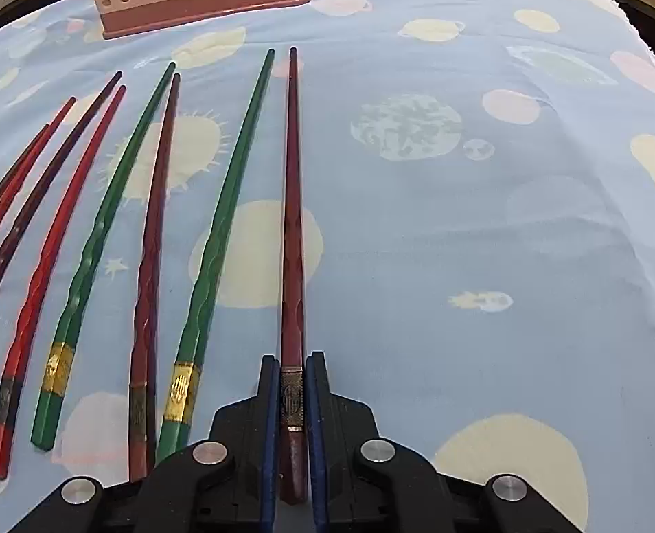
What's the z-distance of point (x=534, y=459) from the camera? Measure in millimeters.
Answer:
Estimated at 102 mm.
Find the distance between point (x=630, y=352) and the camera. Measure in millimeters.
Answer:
It's 113 mm away.
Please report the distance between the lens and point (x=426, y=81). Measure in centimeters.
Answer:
That's 20.6 cm.
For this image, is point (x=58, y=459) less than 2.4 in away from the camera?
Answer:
Nope.
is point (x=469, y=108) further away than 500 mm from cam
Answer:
Nope.
